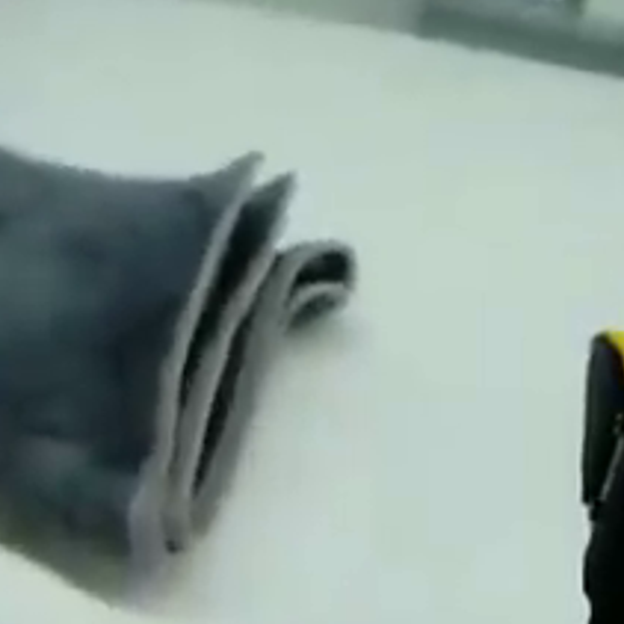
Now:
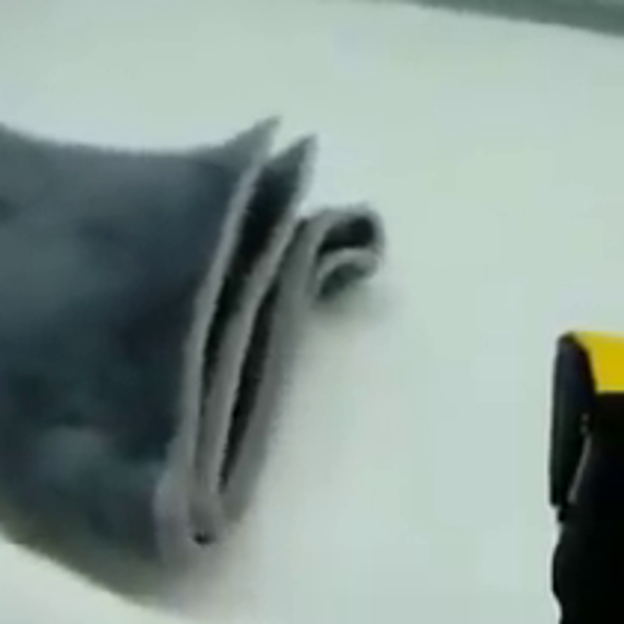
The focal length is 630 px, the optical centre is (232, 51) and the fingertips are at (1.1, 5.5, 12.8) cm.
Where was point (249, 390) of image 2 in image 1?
[221, 412]
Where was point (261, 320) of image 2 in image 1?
[236, 347]
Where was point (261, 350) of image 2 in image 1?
[235, 375]
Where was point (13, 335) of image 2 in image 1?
out of view
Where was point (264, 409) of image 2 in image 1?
[234, 430]
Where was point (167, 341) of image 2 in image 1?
[146, 362]
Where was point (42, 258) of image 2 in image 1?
[28, 275]
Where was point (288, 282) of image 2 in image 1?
[262, 312]
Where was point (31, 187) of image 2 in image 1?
[19, 205]
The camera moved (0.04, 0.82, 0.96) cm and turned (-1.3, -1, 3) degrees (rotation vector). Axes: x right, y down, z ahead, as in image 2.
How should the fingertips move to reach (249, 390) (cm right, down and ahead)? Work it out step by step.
In image 1: (221, 412)
Lens distortion: too large to triangulate
Depth by eye ≈ 16.6 cm
Right of the camera ≈ 0.5 cm
Down from the camera ≈ 10.0 cm
Offset = (right, down, depth) - fingertips = (0.5, 10.0, 16.6) - (1.1, 5.5, 12.8) = (-0.6, 4.5, 3.8) cm
Between the fingers? no
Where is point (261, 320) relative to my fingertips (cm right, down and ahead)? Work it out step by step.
In image 1: (236, 347)
Lens distortion: too large to triangulate
Depth by eye ≈ 18.4 cm
Right of the camera ≈ 0.9 cm
Down from the camera ≈ 8.4 cm
Offset = (right, down, depth) - fingertips = (0.9, 8.4, 18.4) - (1.1, 5.5, 12.8) = (-0.2, 2.9, 5.6) cm
Between the fingers? no
